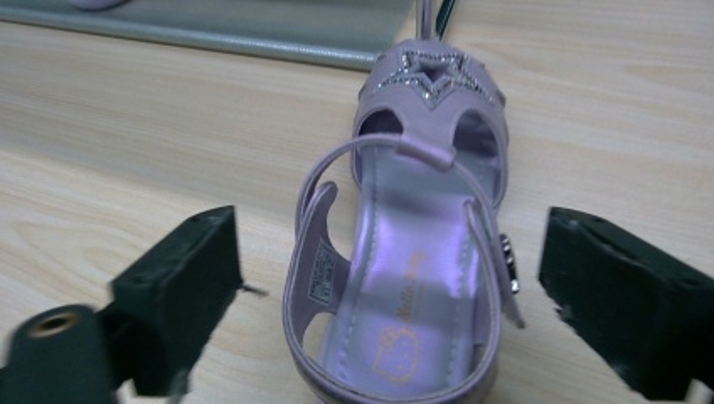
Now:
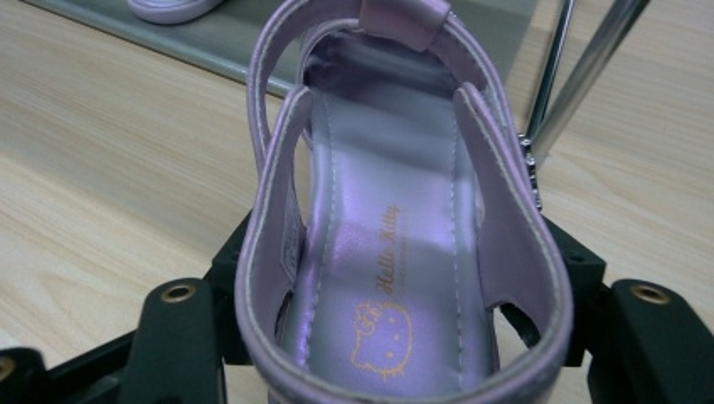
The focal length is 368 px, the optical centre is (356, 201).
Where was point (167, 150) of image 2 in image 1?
[110, 112]
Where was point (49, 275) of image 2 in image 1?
[19, 222]
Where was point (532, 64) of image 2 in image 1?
out of view
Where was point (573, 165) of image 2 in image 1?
[480, 51]
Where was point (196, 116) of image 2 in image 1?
[133, 81]
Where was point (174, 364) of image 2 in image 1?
on the gripper
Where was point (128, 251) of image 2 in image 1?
[82, 194]
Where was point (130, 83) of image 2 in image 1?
[75, 66]
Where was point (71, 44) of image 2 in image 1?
[22, 45]
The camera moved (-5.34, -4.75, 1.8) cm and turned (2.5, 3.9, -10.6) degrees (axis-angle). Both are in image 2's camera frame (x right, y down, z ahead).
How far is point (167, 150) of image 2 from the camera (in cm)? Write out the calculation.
Same point in image 1: (110, 112)
Lens distortion: small
Corrected for the turn = (110, 112) rotated by (-2.5, -3.9, 10.6) degrees = (96, 78)
Shift in y = 78 − 150 = -72 px
Pixels from centre = 78 − 201 = -123 px
Depth = (focal length × move down − pixels from centre × move ahead) / shift = (368 × (-4.75) − (-123) × 1.8) / (-72) = (-1748 − (-221.4)) / (-72) = -1526.6 / (-72) = 21.2 cm
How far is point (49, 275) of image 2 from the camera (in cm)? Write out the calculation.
Same point in image 1: (19, 222)
Lens distortion: small
Corrected for the turn = (19, 222) rotated by (-2.5, -3.9, 10.6) degrees = (-29, 171)
Shift in y = 171 − 275 = -104 px
Pixels from centre = 171 − 201 = -30 px
Depth = (focal length × move down − pixels from centre × move ahead) / shift = (368 × (-4.75) − (-30) × 1.8) / (-104) = (-1748 − (-54)) / (-104) = -1694 / (-104) = 16.3 cm
